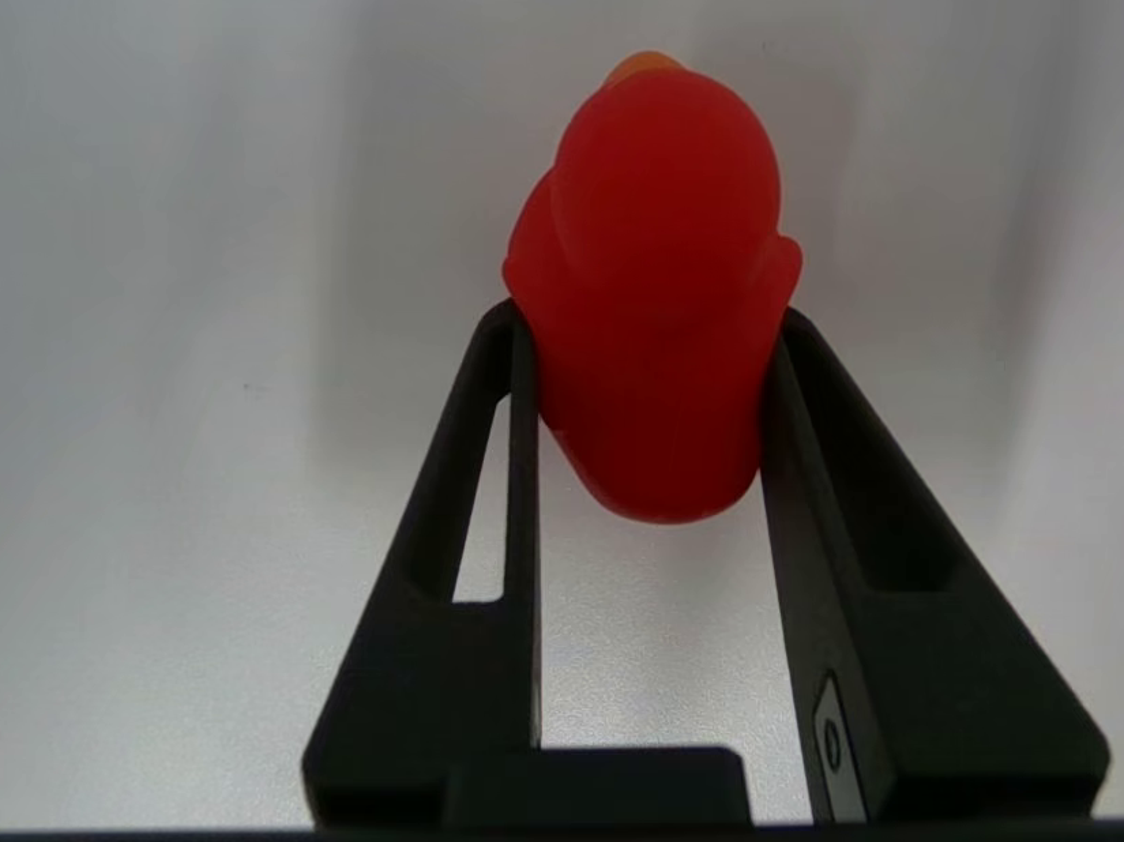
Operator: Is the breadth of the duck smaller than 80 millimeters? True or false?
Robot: true
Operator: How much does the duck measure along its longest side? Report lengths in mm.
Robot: 53 millimeters
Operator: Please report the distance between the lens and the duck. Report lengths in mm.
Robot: 95 millimeters
